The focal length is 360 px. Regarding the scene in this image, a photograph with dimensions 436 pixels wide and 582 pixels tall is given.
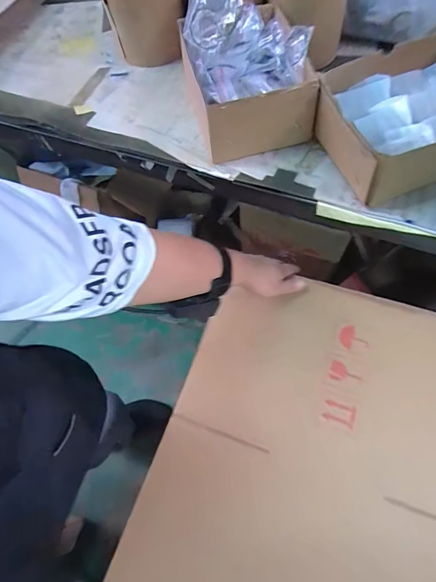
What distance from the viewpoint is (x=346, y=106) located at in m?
0.459

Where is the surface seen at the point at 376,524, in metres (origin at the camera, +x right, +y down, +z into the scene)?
(0.244, 0.355, 0.559)

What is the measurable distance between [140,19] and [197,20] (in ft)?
0.485

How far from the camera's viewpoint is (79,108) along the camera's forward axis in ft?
1.845

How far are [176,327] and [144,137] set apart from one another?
2.512ft

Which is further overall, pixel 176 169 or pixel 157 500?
pixel 157 500

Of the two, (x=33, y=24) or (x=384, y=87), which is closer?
(x=384, y=87)

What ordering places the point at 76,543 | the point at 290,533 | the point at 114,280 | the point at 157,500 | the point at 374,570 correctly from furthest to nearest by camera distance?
the point at 76,543, the point at 157,500, the point at 290,533, the point at 374,570, the point at 114,280

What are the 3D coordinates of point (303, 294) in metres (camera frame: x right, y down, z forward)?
(0.137, 0.004, 0.569)

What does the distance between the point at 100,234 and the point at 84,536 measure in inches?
40.24

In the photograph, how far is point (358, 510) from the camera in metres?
0.581

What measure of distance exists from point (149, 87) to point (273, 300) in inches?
15.38

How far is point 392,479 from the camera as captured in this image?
0.578 m

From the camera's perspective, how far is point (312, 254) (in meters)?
0.762

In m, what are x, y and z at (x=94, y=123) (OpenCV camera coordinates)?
(-0.184, -0.254, 0.550)

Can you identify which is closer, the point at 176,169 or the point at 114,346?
the point at 176,169

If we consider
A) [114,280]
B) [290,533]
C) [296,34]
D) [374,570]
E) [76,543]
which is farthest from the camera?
[76,543]

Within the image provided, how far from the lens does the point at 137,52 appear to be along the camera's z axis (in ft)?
1.980

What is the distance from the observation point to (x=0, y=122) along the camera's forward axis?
1.853ft

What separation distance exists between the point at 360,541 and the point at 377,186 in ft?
1.718

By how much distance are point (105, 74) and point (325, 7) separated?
361mm

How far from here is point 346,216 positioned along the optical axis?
0.454 metres

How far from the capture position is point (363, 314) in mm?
554
